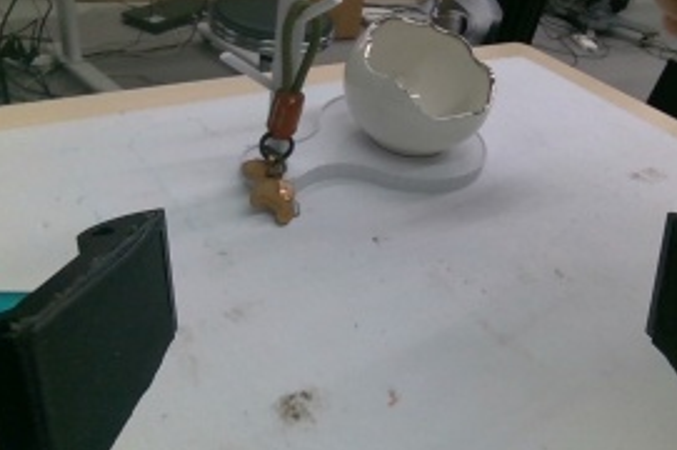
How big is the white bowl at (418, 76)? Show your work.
True span ≈ 12.6 cm
Opposite edges: (349, 55), (481, 121)
Span in the image = √((481 - 349)² + (121 - 55)²) = 148 px
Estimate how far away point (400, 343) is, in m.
0.340
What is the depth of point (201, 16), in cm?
228.2
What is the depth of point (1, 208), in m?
0.373
